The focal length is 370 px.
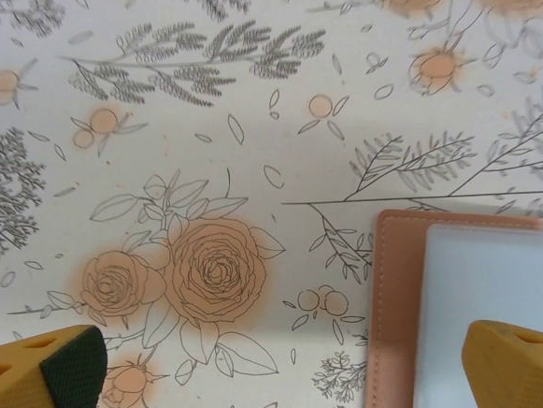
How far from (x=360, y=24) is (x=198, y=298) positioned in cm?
12.8

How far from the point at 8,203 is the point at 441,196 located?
0.578ft

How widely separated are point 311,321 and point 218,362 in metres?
0.040

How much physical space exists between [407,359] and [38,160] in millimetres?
168

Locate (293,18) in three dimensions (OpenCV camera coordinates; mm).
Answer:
(9, -77, 151)

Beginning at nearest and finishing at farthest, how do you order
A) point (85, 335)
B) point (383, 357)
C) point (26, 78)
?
1. point (85, 335)
2. point (383, 357)
3. point (26, 78)

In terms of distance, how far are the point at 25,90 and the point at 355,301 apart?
16.3 cm

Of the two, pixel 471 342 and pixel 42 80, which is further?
pixel 42 80

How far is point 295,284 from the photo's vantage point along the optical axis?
143mm

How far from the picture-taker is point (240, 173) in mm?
148

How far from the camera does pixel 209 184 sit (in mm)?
148

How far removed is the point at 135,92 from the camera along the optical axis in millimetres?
154

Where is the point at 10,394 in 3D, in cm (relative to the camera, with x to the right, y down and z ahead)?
(-4.6, 3.3, 6.4)

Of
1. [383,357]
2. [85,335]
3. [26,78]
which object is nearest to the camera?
[85,335]

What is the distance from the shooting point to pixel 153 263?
14.7 centimetres

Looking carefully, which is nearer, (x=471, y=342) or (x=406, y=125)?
(x=471, y=342)

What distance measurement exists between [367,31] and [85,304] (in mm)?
159

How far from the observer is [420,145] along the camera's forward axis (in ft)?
0.471

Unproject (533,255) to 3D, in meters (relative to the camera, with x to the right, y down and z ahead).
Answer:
(0.098, 0.019, 0.136)

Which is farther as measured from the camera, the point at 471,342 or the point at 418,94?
the point at 418,94

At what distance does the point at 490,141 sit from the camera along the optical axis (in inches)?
5.58

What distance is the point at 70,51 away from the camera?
0.157 m

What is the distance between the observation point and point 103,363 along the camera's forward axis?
0.312 feet
